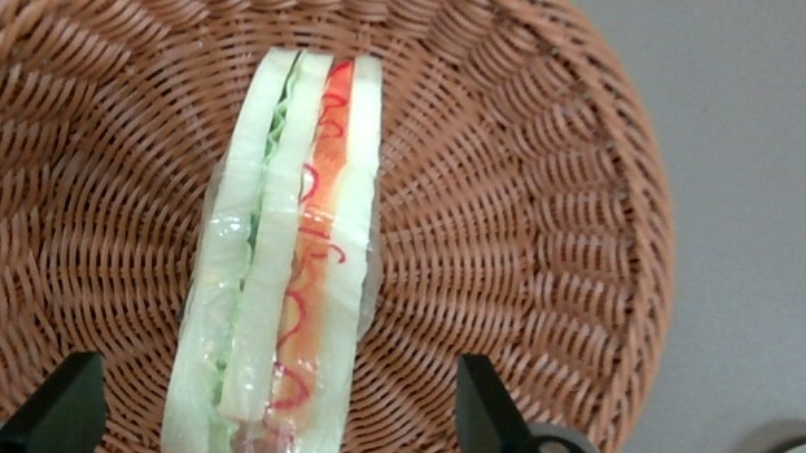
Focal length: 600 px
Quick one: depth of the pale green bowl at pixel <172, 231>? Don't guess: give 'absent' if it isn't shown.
absent

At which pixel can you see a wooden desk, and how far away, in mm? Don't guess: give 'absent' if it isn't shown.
absent

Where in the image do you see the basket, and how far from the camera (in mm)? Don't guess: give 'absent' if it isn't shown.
<47, 181>, 254mm

